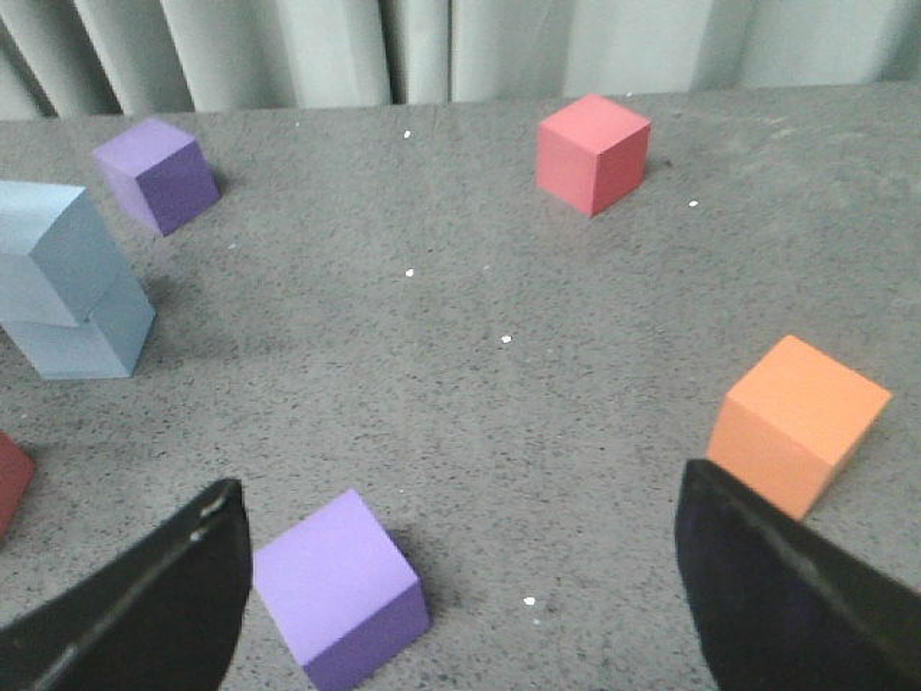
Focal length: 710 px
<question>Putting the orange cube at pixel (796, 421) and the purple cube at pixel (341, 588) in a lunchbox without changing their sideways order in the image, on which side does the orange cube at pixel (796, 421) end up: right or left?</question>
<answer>Right.</answer>
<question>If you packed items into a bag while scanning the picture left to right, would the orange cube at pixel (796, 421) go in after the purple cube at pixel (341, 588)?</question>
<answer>Yes.</answer>
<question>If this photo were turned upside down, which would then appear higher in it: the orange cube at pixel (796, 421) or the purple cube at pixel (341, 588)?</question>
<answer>The purple cube.</answer>
